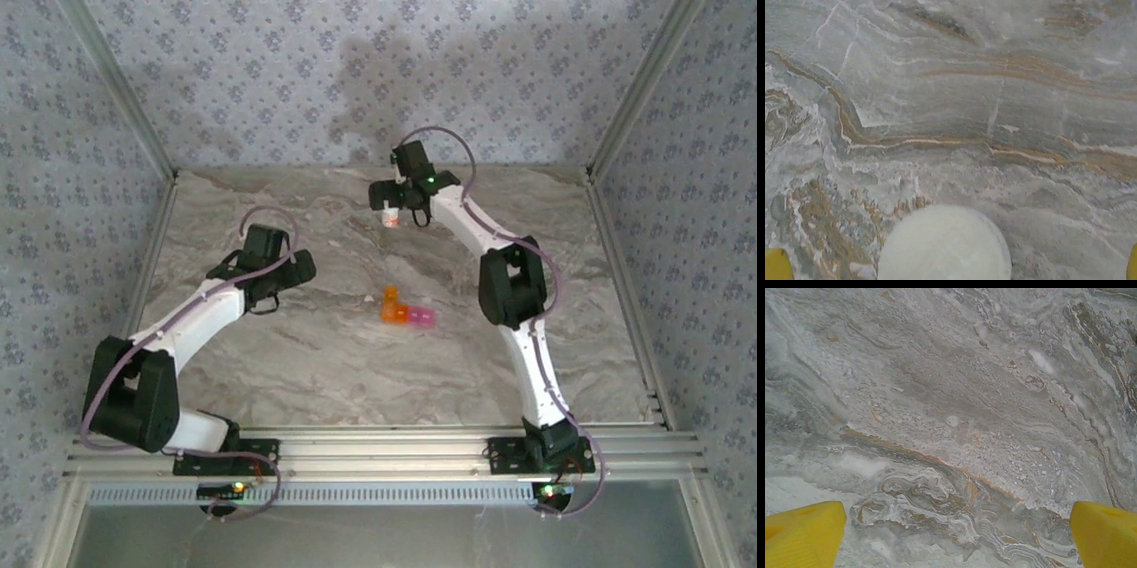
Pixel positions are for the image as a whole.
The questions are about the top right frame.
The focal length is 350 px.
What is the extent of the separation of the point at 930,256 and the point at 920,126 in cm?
11.2

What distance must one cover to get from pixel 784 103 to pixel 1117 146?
0.208 meters

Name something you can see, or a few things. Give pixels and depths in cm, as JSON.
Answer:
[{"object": "round white cap", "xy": [945, 271], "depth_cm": 10.6}]

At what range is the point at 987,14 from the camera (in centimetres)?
22.4

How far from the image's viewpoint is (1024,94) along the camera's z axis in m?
0.206

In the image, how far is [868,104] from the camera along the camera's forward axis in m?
0.220

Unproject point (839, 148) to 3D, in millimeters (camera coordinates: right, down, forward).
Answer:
(-68, 5, 215)

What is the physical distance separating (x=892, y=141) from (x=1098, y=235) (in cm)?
12.6

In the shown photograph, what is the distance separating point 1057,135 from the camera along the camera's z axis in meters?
0.196

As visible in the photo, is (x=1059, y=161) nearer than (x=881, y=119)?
Yes

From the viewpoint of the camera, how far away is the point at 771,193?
8.42 inches

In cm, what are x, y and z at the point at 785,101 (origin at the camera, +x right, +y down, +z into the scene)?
(-10.9, -2.5, 22.9)

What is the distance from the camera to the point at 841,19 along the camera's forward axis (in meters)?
0.240

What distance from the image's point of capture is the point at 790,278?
9.7cm

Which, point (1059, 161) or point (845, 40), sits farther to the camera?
point (845, 40)

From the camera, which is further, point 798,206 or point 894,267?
point 798,206

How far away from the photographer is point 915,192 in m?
0.200
